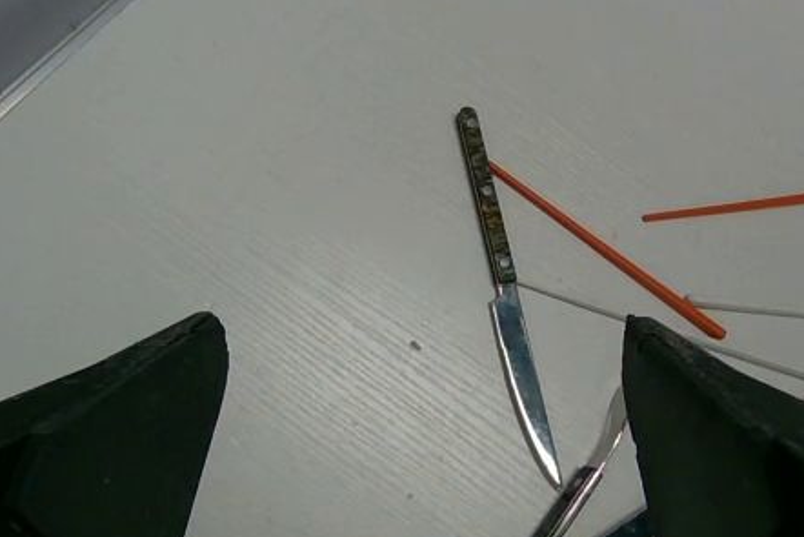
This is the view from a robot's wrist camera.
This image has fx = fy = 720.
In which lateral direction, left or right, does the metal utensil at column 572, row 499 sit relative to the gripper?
right

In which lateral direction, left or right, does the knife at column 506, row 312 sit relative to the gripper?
right

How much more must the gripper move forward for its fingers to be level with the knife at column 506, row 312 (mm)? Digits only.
157

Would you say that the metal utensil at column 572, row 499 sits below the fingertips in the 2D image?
yes

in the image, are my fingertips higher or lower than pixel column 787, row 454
higher

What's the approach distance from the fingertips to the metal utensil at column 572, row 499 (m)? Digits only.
0.062

